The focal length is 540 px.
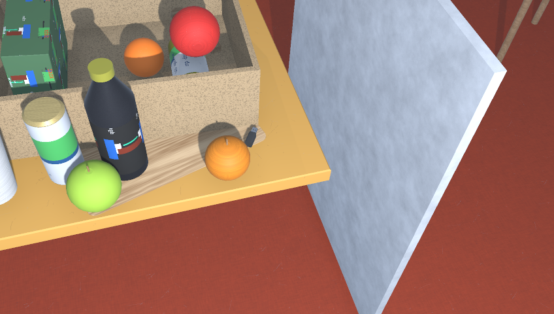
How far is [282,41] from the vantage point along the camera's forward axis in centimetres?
224.5

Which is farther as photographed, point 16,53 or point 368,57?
point 368,57

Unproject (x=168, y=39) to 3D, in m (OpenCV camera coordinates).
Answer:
(-0.200, -0.216, 0.990)

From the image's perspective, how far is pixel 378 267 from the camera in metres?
1.30

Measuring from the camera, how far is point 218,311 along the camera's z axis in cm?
150.4

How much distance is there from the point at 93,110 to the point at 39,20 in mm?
194

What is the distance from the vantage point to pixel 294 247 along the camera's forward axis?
164.3 centimetres

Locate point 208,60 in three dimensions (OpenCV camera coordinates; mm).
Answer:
(-123, -172, 961)

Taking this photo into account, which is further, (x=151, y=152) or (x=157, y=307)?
(x=157, y=307)

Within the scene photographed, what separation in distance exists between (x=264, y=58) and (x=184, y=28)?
0.649ft

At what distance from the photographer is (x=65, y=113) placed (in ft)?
2.29

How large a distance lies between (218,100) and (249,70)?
7.0 cm

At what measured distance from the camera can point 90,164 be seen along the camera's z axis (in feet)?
2.38

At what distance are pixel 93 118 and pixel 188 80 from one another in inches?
5.72

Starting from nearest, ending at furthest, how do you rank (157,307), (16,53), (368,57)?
(16,53)
(368,57)
(157,307)

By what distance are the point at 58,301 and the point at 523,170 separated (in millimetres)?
1561

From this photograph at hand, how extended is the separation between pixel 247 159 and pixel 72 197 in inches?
9.50

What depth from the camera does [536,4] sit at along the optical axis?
2508mm

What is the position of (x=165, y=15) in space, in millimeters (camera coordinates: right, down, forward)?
(-210, -267, 1016)

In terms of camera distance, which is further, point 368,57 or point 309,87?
point 309,87

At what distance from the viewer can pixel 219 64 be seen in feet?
3.14

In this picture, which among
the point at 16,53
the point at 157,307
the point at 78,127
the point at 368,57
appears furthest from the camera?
the point at 157,307

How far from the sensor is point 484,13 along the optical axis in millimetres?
2444
